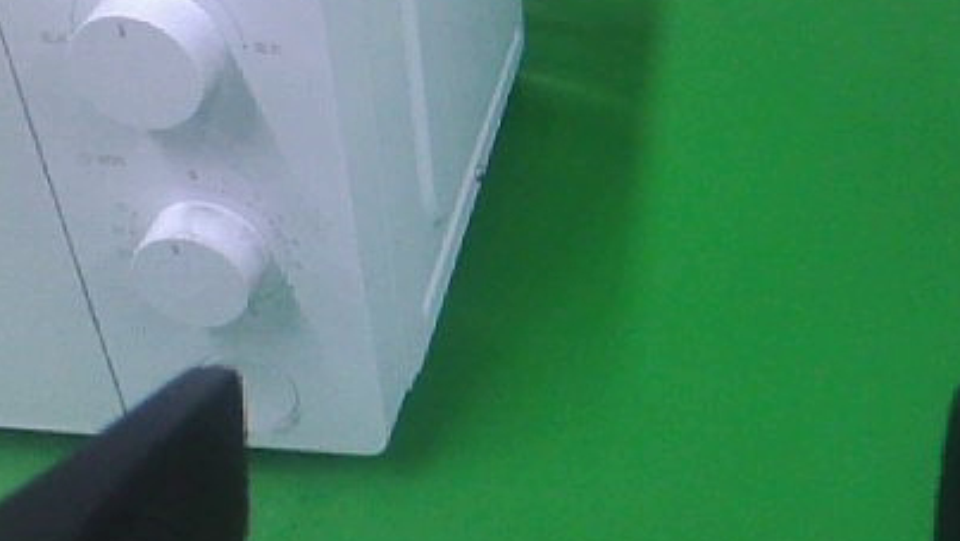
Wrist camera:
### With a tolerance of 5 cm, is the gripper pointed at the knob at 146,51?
Nope

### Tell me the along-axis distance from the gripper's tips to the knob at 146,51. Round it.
Close to 20 cm.

